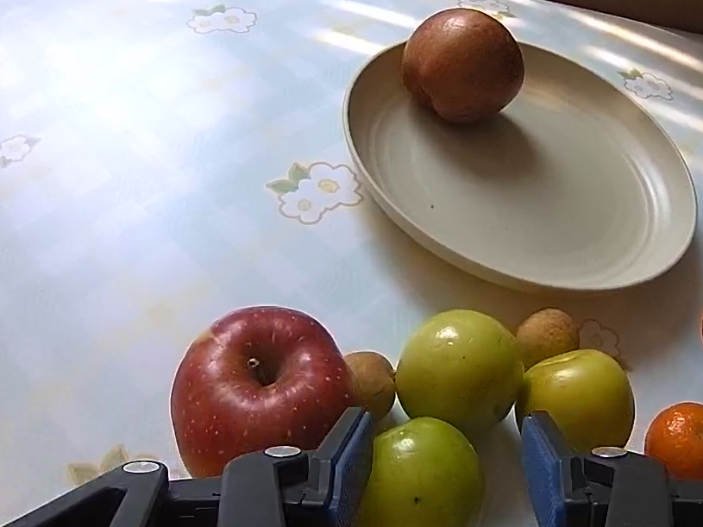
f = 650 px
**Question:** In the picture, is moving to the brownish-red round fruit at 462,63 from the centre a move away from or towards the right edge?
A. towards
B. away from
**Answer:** A. towards

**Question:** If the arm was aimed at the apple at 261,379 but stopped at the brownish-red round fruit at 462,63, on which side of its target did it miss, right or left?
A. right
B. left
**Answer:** A. right

